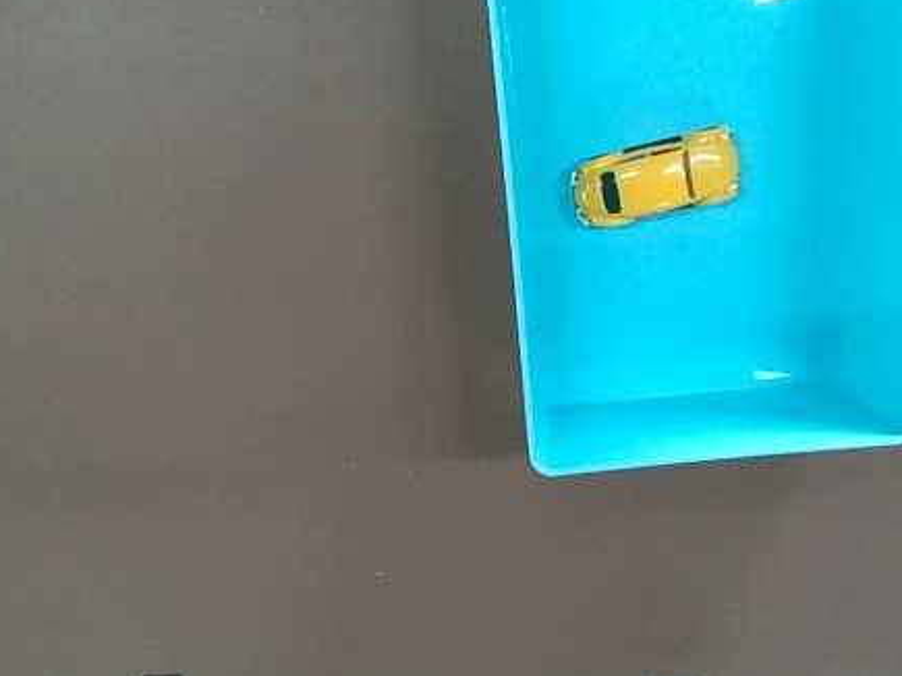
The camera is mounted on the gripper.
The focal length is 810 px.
The range from the camera to the yellow beetle car located at x=685, y=171 is 50.3 cm.
The Euclidean distance from the turquoise bin located at x=753, y=326 to the yellow beetle car located at x=685, y=171 measures 13.0 cm.
The yellow beetle car located at x=685, y=171 is roughly 4.3 cm across.
The longest measurement of the yellow beetle car located at x=685, y=171 is around 10.6 cm.
The camera is separated from the turquoise bin located at x=753, y=326 by 56.9 cm.
